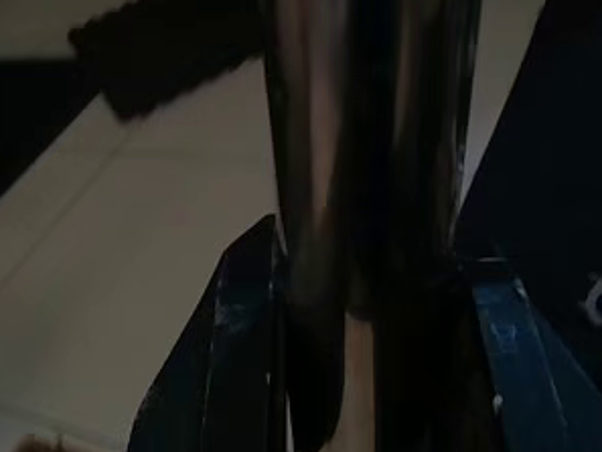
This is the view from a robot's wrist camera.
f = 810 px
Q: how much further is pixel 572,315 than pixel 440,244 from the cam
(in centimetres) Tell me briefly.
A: Estimated 89.6 cm.
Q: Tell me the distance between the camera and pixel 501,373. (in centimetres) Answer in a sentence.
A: It's 7.3 cm away.
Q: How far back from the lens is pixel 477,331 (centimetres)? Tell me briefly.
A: Depth: 7.9 cm.
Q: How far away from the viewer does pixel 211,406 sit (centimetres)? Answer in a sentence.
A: Pixel 211,406 sits about 7.0 cm away.
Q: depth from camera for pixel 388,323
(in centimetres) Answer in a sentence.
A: I'd say 8.1 cm.
